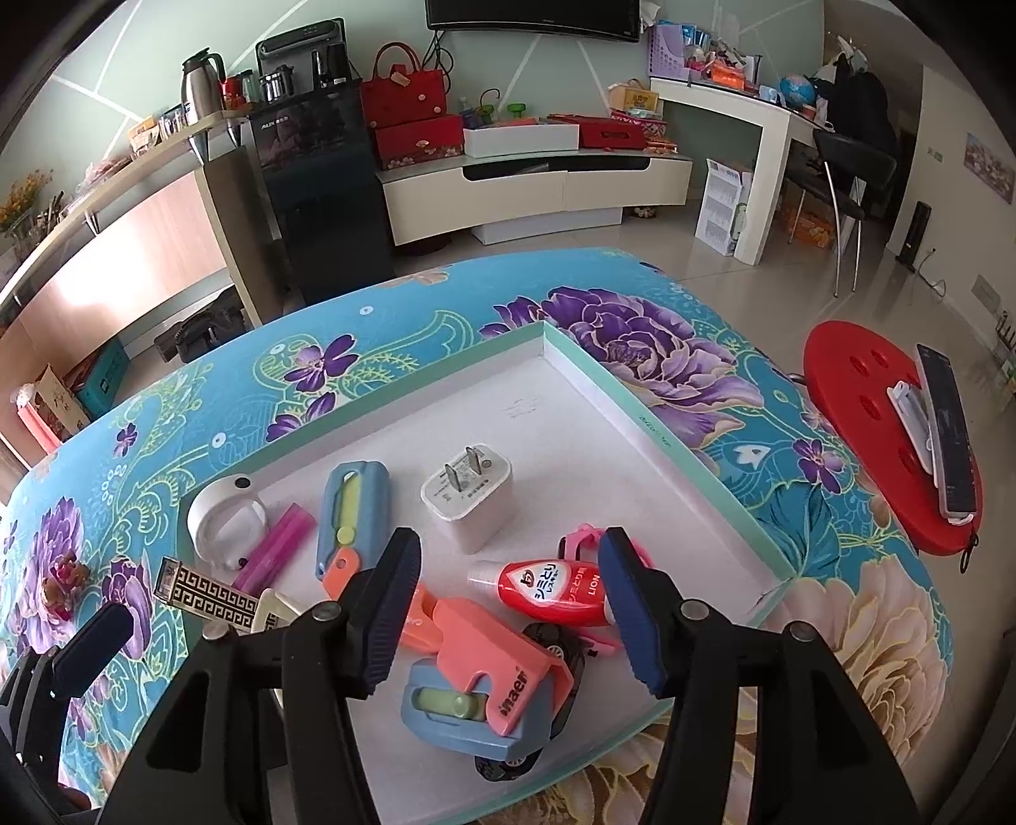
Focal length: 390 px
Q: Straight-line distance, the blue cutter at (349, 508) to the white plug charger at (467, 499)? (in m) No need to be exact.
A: 0.07 m
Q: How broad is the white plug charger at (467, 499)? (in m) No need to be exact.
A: 0.04 m
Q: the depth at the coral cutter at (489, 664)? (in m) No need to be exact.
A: 0.12 m
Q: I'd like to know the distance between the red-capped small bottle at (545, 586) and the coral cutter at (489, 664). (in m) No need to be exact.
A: 0.04 m
